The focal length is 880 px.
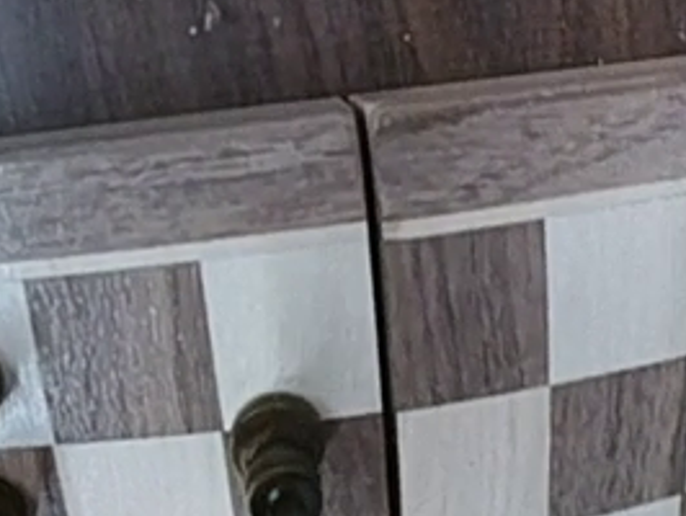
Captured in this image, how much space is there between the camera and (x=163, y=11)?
6.02 inches

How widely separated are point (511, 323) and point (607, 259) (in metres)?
0.020

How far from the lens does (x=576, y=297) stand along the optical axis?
0.150 m

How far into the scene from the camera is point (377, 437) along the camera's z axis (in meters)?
0.152

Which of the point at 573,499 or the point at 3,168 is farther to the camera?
the point at 573,499

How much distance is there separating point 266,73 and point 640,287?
79 mm

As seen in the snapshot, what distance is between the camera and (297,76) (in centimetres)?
15.9

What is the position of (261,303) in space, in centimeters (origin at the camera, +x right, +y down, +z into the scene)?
(-1.3, 0.7, 14.2)

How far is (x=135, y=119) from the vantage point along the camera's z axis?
0.516ft

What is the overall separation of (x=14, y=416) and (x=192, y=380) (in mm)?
32

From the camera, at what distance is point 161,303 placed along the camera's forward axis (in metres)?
0.141

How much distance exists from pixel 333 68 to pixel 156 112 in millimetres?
34

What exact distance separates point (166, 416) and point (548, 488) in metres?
0.072

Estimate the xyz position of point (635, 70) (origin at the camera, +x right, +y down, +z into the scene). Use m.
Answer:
(0.053, -0.032, 0.150)

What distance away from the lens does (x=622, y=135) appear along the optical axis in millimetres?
144

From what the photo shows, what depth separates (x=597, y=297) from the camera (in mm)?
151

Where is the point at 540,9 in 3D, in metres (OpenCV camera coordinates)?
(0.039, -0.047, 0.162)

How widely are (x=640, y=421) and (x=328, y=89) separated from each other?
0.086 m

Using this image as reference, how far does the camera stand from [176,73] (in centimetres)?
15.6

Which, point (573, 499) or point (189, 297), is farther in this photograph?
point (573, 499)
